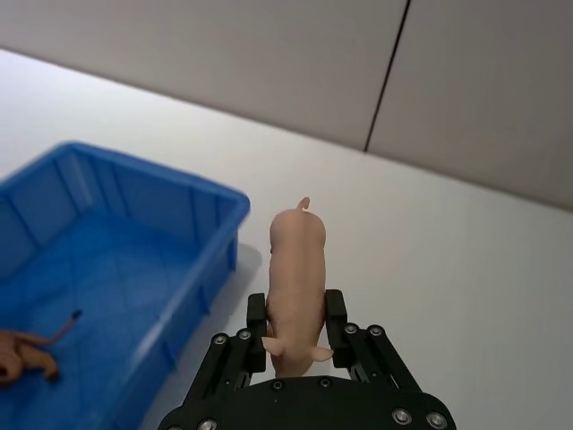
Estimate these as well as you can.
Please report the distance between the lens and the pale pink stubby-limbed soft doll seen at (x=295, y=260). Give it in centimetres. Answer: 16.9 centimetres
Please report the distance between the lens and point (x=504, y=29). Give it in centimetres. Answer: 33.8 centimetres
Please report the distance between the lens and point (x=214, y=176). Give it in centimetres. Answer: 40.4 centimetres
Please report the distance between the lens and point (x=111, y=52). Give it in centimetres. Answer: 52.1 centimetres
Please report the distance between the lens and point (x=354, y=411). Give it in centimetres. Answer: 10.0 centimetres
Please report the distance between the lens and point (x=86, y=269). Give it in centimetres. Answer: 29.5 centimetres
